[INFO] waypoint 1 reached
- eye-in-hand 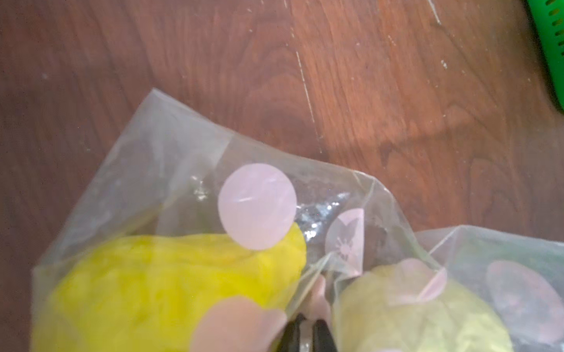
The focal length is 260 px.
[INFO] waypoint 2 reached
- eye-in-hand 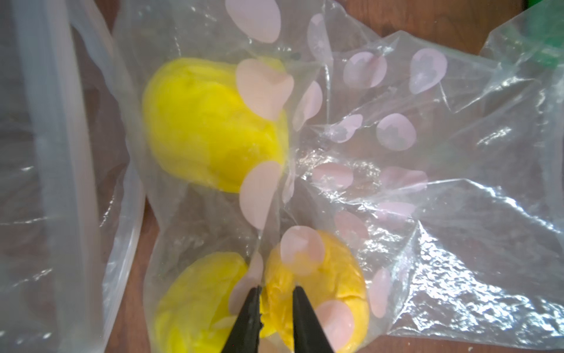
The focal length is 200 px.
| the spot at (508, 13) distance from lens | 7.3 in |
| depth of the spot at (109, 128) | 4.8 in |
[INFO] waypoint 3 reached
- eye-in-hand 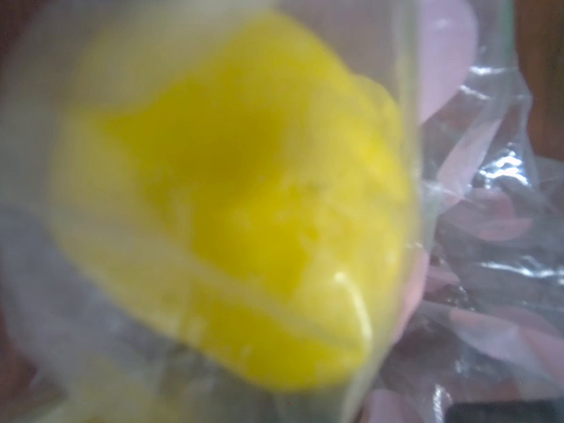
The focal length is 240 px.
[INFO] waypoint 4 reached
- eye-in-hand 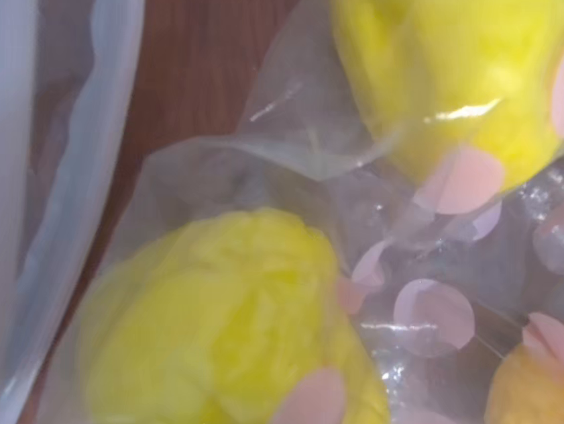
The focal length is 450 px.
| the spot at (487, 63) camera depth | 3.7 in |
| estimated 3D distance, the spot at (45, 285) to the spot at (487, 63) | 5.2 in |
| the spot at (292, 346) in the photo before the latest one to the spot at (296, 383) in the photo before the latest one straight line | 0.4 in |
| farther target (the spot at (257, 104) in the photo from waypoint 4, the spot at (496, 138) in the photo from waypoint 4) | the spot at (257, 104) in the photo from waypoint 4 |
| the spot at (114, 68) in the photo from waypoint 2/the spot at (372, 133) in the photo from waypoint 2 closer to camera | the spot at (114, 68) in the photo from waypoint 2 |
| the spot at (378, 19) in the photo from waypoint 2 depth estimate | 6.1 in |
